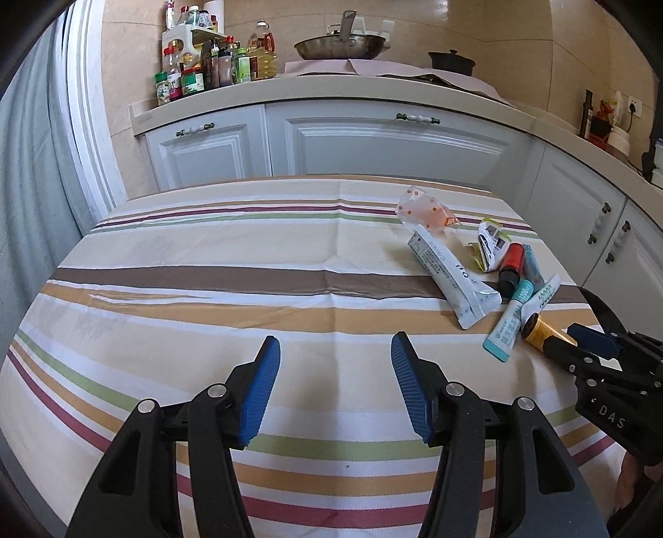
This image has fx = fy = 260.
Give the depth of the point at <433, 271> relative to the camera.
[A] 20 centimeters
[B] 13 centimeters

A

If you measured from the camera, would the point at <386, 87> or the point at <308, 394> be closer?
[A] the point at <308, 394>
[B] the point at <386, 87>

A

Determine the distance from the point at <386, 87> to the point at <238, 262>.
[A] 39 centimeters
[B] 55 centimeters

B

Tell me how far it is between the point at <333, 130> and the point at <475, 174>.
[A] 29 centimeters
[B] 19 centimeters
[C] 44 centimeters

C

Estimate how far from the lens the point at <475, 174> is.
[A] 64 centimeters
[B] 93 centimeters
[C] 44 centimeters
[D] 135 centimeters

A

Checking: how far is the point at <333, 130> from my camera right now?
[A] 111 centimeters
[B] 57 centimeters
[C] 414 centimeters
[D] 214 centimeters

B

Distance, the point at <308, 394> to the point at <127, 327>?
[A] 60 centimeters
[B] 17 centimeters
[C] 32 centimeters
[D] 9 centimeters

B

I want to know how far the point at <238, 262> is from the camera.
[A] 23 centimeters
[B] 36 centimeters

A

